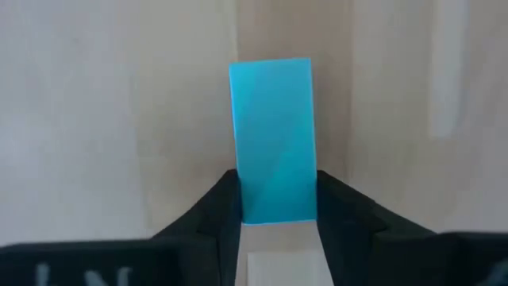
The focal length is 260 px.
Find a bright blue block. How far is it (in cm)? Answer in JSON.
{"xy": [271, 83], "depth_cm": 8.9}
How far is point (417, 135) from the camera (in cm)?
10.2
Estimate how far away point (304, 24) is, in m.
0.097
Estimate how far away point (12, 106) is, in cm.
11.0
